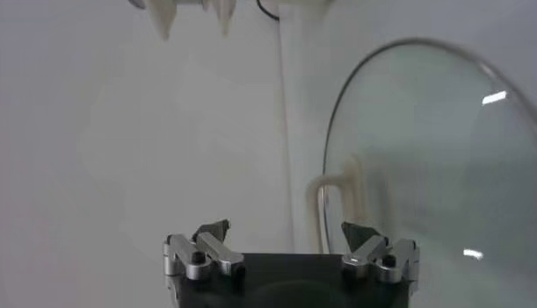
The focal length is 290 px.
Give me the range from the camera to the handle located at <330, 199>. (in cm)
40.0 cm
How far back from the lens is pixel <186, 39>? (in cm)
56.3 cm
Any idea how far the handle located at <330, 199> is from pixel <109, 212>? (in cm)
40.7 cm
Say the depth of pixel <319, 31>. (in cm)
37.1 cm
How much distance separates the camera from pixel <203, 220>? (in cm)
55.6 cm
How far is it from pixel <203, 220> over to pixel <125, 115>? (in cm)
24.5 cm
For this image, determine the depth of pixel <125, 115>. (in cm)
54.5 cm
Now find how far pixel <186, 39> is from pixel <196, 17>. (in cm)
4.9 cm
